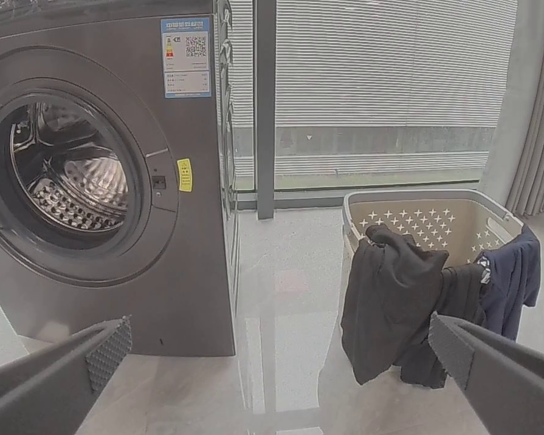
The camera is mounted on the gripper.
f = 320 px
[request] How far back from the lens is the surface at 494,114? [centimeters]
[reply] 127.5 cm
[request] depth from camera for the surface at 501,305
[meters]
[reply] 0.519 m
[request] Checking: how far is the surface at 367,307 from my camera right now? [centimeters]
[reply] 50.8 cm
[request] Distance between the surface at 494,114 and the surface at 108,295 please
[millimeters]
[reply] 1690 mm
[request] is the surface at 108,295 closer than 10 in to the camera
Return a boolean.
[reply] False
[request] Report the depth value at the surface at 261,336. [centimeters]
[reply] 79.3 cm
